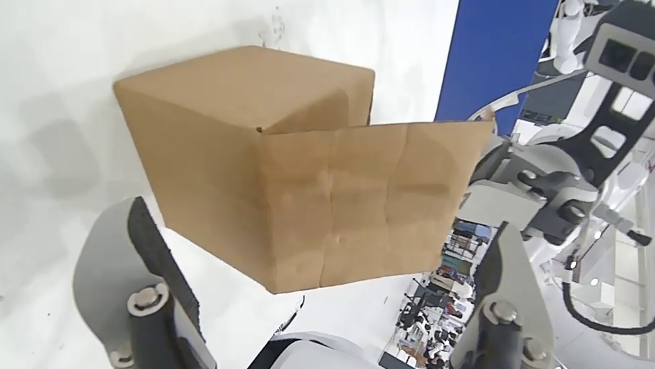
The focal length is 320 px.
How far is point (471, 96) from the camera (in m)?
1.081
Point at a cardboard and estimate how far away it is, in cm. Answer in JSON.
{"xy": [262, 158], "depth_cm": 9.6}
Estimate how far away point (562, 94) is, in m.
4.116
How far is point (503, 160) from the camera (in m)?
0.194
